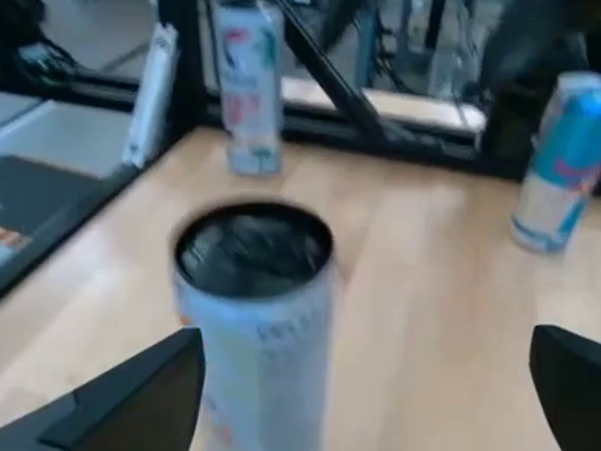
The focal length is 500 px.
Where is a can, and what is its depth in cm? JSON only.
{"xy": [248, 20], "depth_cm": 40.4}
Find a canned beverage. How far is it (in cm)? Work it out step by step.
Position in the image: (568, 164)
Edge pixels: (539, 148), (598, 176)
Span in the image = √((598 - 539)² + (176 - 148)²) = 65 px
Physical span ≈ 4.8 cm
Depth = focal length × physical span / span in the image = 500 × 4.8 / 65 = 36.9 cm
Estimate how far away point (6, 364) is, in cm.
30.8
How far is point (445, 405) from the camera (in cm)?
30.1
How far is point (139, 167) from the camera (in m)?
0.500
